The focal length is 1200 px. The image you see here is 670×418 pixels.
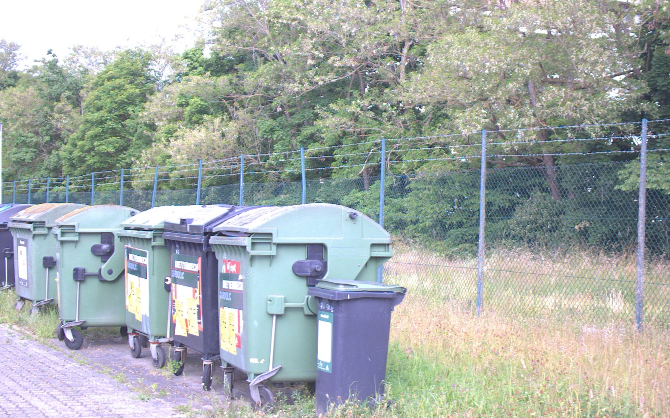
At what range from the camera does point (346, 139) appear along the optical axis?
47334mm

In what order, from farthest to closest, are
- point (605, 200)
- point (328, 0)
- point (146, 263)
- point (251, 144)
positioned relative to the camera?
point (251, 144), point (328, 0), point (605, 200), point (146, 263)

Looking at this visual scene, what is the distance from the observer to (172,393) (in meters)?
9.00

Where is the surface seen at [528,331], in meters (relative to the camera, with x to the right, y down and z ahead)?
(2.23, 1.44, 13.66)

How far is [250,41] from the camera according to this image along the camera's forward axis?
5447 cm

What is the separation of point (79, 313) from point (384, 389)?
503 centimetres

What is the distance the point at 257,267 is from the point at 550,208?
29.3m

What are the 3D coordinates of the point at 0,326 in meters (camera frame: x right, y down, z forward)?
(-3.90, 1.42, 14.03)

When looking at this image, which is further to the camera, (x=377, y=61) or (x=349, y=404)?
(x=377, y=61)

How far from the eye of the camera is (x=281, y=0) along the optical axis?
2136 inches

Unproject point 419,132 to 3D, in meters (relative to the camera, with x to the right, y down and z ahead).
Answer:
(3.44, -2.83, 47.07)

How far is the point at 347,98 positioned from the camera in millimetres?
49737

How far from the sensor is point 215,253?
9110 millimetres

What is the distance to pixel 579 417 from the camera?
22.0ft

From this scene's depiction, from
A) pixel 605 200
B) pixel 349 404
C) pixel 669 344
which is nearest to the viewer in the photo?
pixel 349 404

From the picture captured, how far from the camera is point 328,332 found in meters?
7.73

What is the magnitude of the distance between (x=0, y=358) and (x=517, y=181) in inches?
1192

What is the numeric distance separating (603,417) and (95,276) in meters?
6.26

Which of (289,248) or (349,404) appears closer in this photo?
(349,404)

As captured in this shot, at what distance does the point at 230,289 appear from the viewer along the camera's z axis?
887 cm

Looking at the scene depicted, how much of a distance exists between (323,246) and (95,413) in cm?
194

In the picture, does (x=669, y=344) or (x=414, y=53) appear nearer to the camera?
(x=669, y=344)

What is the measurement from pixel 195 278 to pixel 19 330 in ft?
16.0
